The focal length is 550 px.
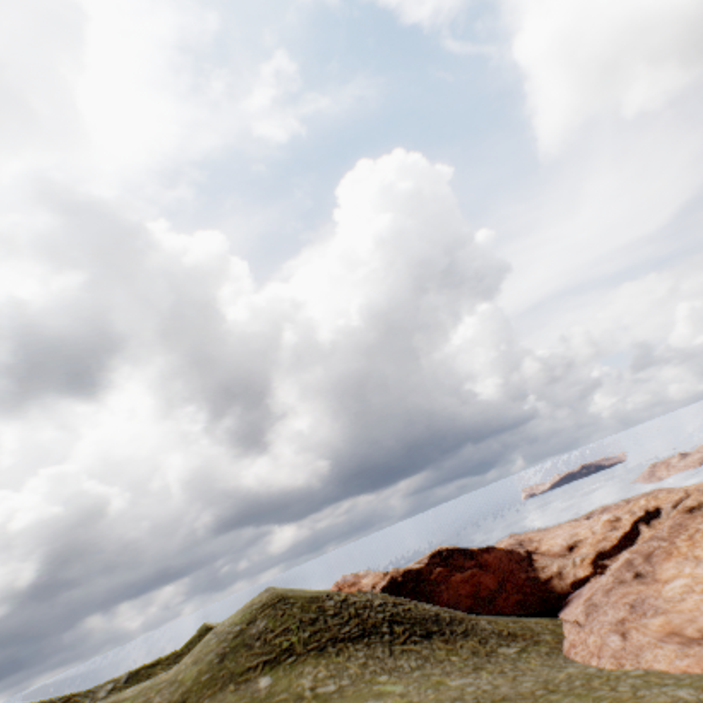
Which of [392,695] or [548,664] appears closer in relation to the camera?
[392,695]

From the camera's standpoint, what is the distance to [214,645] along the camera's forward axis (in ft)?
122

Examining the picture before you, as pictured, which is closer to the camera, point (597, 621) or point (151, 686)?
point (597, 621)

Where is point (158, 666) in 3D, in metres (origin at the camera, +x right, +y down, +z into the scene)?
(-19.48, 32.84, 55.96)

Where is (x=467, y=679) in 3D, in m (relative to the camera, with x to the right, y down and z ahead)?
(6.41, 17.98, 27.59)

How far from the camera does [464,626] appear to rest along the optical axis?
36581mm

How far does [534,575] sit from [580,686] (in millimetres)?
35281

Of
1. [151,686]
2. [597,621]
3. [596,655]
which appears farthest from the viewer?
[151,686]

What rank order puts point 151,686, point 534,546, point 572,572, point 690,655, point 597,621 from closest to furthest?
1. point 690,655
2. point 597,621
3. point 151,686
4. point 572,572
5. point 534,546

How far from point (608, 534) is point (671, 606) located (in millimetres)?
33992

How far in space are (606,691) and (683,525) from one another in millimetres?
33287

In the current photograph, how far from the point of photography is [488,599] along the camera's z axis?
50.5 m

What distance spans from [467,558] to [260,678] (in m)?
27.4

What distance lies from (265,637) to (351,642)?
5.98 meters

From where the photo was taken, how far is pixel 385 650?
3289 cm

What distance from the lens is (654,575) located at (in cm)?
4031

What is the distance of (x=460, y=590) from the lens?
49437 millimetres

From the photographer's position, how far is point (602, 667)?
2657 cm

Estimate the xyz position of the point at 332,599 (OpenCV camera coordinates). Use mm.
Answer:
(-1179, 18849, 39719)

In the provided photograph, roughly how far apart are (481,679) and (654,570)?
2273cm

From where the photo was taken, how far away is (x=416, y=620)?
36.8 meters

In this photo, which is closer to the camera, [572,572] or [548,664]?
[548,664]

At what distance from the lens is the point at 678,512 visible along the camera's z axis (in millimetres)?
54125
